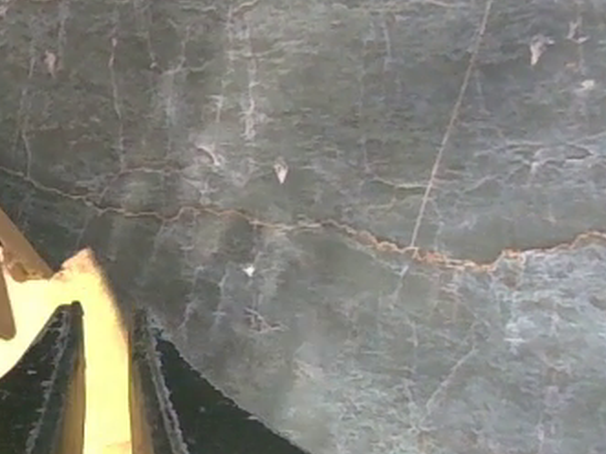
Input: Where along the depth axis is the point at (229, 35), counting from the camera?
A. 33 cm
B. 11 cm
C. 19 cm
Output: C
Input: Need depth of the point at (597, 110) from the camera.
A. 34 cm
B. 17 cm
Output: B
Input: Roughly how much farther back than the point at (200, 451) is the point at (35, 317)?
A. 12 cm
B. 6 cm
Output: A
Input: Distance of the point at (216, 290) from the lens?
A. 116 cm
B. 35 cm
C. 19 cm
D. 64 cm
Output: C
